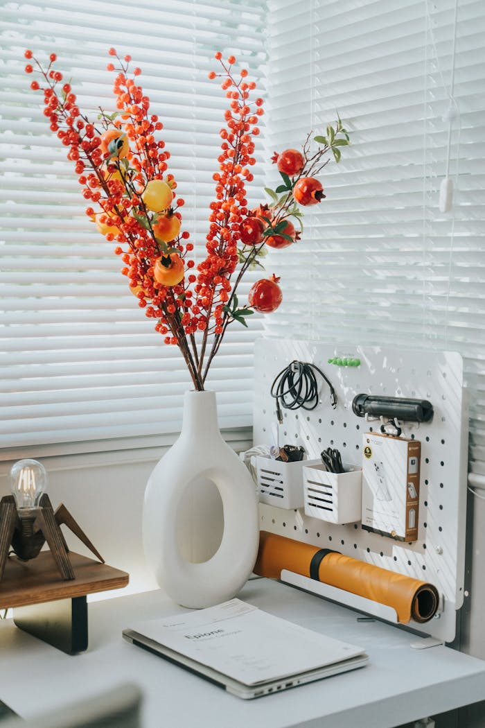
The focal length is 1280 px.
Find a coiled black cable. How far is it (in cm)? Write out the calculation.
Location: (298, 387)
Edge pixels: (271, 394), (328, 380)
Size in pixels = sqrt((328 - 271)^2 + (394 - 380)^2) = 59 px
Real size: about 9.1 cm
Depth = focal length * real size / size in pixels = 1280 * 9.1 / 59 = 197.4 cm
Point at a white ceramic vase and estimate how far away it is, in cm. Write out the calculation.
Location: (180, 498)
Edge pixels: (199, 392), (201, 607)
Size in pixels = sqrt((201 - 199)^2 + (607 - 392)^2) = 215 px
Real size: about 30.7 cm
Depth = focal length * real size / size in pixels = 1280 * 30.7 / 215 = 182.8 cm
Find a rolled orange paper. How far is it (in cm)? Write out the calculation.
Location: (348, 576)
Edge pixels: (260, 547), (437, 605)
Size in pixels = sqrt((437 - 260)^2 + (605 - 547)^2) = 186 px
Real size: about 26.2 cm
Depth = focal length * real size / size in pixels = 1280 * 26.2 / 186 = 180.3 cm
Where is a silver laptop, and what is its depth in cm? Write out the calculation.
Location: (247, 648)
Edge pixels: (122, 632), (364, 663)
Size in pixels = sqrt((364 - 122)^2 + (663 - 632)^2) = 244 px
Real size: about 31.1 cm
Depth = focal length * real size / size in pixels = 1280 * 31.1 / 244 = 163.1 cm
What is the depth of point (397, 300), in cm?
184.9
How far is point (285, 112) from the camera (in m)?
2.06
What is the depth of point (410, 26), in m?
1.80
